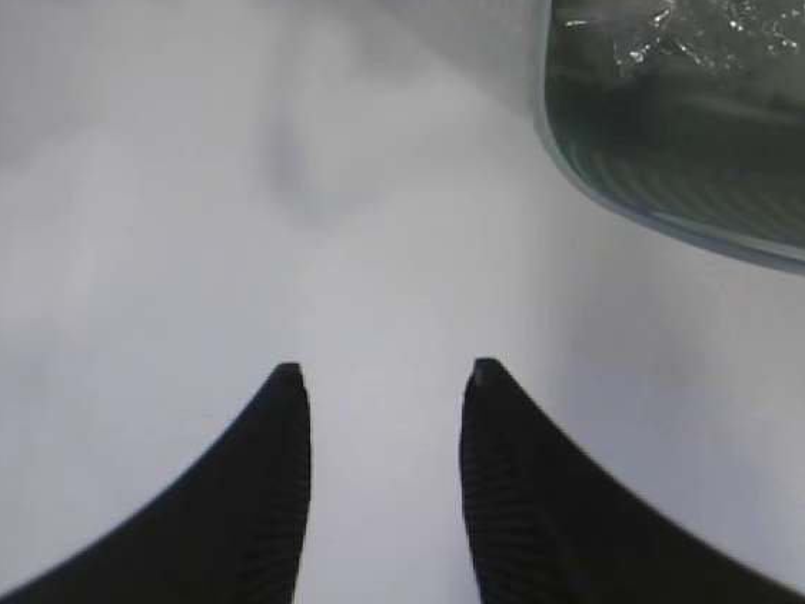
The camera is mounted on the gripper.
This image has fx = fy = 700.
Which way and how far, horizontally and vertically, to line the fingers up with the plastic sheet @ (x=699, y=3) in cm?

10.5 right, 4.7 up

Where does the green basket @ (x=671, y=175) sit laterally compared with the fingertips in cm?

10.6 right

How far forward must the end effector still travel before its fingertips draw even with the green basket @ (x=671, y=175) in cm? Leave out the unit.

13.6

